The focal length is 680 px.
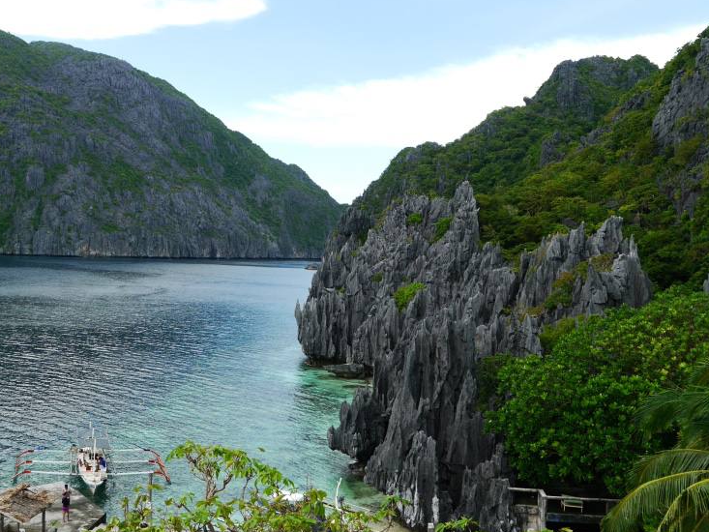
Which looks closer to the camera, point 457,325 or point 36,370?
point 457,325

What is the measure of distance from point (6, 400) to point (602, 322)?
169ft

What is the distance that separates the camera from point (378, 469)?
44976mm

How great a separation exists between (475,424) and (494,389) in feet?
11.5

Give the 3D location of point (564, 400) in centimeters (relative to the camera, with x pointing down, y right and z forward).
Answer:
(701, 1088, 3647)

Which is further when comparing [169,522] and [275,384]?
[275,384]

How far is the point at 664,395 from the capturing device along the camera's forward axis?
21853 millimetres

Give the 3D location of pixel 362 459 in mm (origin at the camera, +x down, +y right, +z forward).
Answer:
(14083, 499, 50047)

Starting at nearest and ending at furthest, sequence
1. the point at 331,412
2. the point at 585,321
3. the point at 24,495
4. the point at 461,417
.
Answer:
the point at 24,495 → the point at 461,417 → the point at 585,321 → the point at 331,412

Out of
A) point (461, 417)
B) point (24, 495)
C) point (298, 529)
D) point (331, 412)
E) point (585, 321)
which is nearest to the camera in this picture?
point (298, 529)

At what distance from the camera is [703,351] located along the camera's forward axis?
35.3 metres

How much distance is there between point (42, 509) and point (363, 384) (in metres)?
47.0

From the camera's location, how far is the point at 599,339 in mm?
40372

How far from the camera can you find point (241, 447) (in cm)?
5174

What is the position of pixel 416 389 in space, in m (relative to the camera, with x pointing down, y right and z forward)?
(8.17, 4.05, 45.77)

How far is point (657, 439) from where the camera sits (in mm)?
33711

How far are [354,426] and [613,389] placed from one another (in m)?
20.6

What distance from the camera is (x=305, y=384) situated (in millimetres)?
77095

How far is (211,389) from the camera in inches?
2790

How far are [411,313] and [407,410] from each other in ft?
97.0

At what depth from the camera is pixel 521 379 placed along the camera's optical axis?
39.5 m

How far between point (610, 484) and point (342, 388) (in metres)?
44.4

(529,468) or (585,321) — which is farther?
(585,321)
